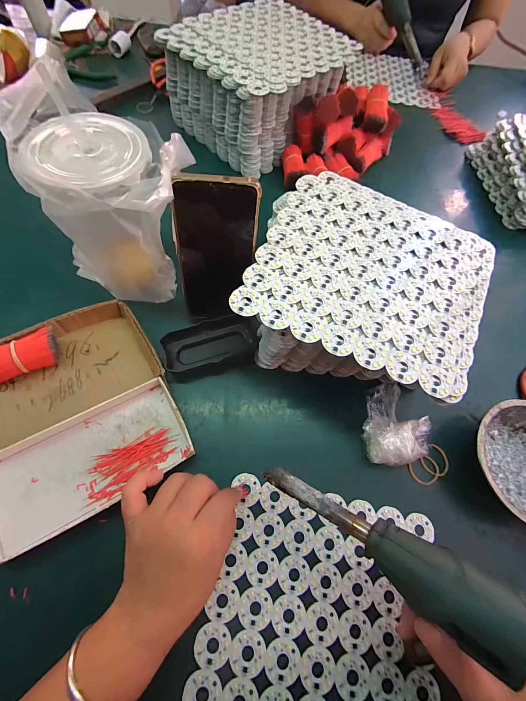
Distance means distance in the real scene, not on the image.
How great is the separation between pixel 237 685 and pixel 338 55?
779 mm

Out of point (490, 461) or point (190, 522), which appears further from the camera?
point (490, 461)

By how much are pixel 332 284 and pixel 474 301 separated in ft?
0.518

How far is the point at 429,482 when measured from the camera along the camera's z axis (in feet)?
1.054

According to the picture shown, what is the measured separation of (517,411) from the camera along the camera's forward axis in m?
0.336

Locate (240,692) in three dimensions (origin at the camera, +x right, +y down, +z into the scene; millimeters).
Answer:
(-18, 277, 239)

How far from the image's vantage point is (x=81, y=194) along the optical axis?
0.239 meters

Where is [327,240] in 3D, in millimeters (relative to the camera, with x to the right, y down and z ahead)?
(70, -120, 320)

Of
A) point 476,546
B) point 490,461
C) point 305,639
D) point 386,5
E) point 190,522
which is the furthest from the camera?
point 386,5

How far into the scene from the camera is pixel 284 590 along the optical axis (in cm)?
27.0

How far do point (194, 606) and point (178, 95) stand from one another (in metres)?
0.691

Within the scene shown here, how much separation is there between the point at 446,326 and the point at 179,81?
0.560 metres

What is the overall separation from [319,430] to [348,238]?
0.716 feet

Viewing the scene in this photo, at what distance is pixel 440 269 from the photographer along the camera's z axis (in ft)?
1.055

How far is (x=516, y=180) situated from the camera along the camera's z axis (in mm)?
496

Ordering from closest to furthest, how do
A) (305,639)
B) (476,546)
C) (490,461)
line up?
(305,639)
(476,546)
(490,461)

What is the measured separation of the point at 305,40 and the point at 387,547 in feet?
2.247

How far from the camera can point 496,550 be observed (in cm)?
30.0

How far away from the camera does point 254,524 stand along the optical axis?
0.290m

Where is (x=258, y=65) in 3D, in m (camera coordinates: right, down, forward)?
(-0.007, -0.414, 0.426)

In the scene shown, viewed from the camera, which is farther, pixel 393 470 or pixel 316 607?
pixel 393 470

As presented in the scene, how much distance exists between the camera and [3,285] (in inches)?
14.93

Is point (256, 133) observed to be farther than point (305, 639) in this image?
Yes
